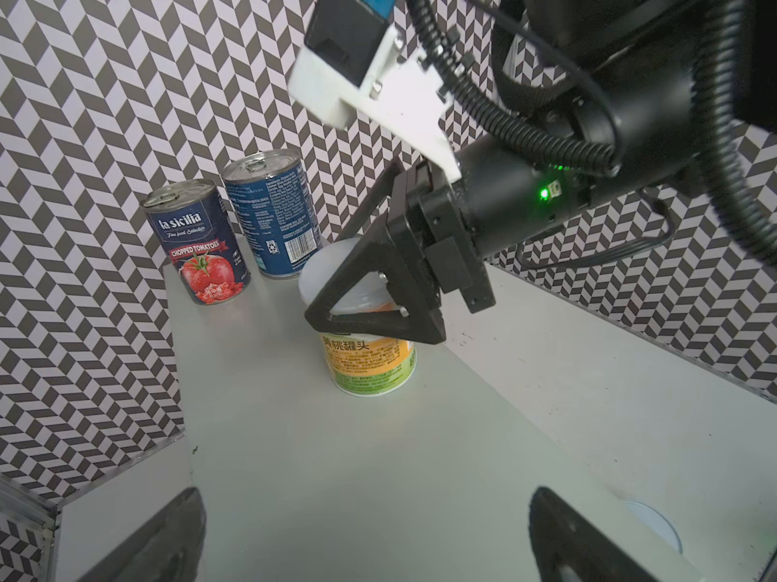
- How far must the end effector move forward until its tips are level with the short yellow fruit can near <368, 367>?
- 0.131 metres along the approach axis.
- Relative to the gripper, how far over to the left or right is the short yellow fruit can near <368, 367>?
- It comes to 0.008 metres right.
